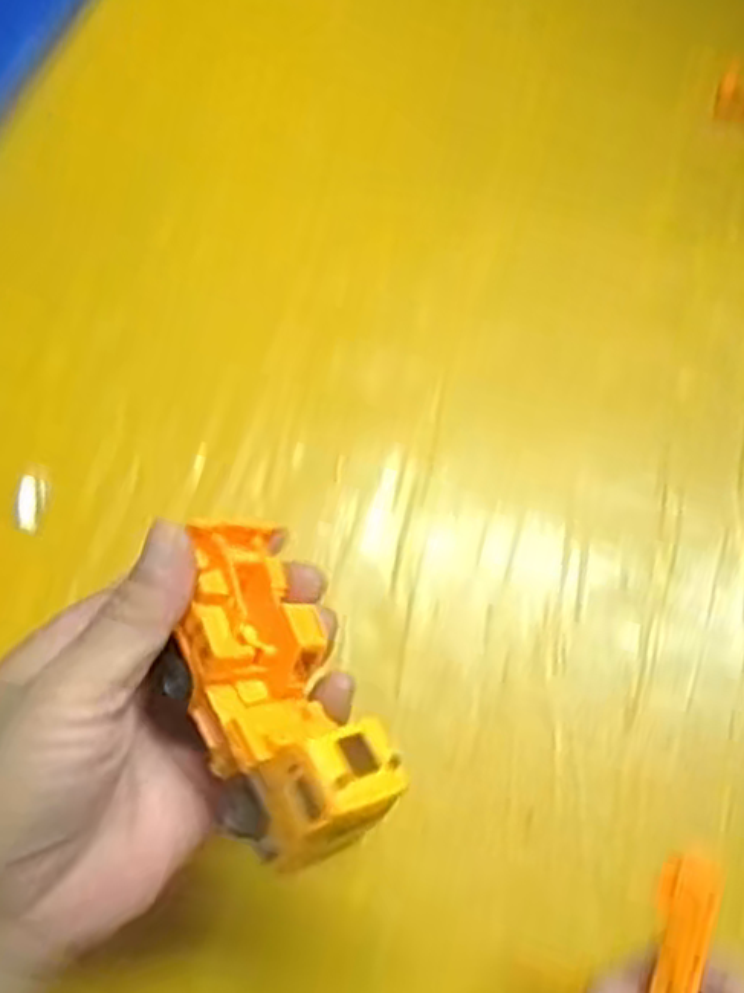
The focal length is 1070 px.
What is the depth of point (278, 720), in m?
0.305
